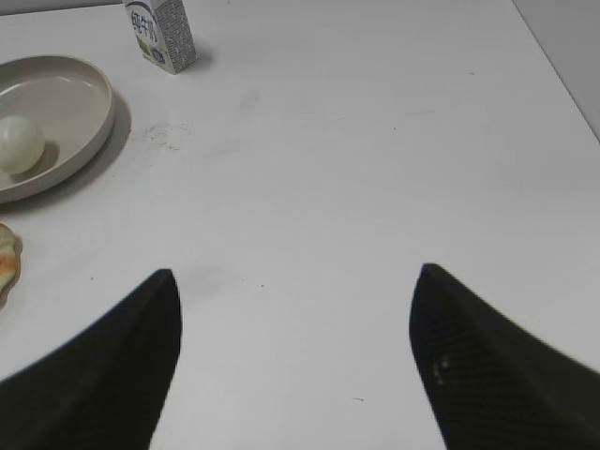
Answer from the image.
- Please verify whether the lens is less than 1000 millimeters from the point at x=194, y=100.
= yes
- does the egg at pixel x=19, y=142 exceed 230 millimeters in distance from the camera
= yes
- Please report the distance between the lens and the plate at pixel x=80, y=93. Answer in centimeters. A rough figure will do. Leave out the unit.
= 52
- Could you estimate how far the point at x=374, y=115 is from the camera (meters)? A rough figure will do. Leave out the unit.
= 0.49
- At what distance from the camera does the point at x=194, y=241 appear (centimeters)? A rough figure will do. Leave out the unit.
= 41
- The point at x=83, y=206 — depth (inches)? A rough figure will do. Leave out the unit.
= 17
